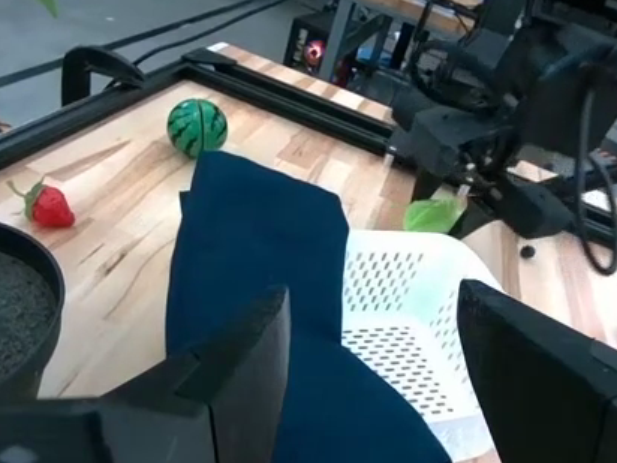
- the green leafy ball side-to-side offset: Left: 14.7 cm.
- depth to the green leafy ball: 50.7 cm.
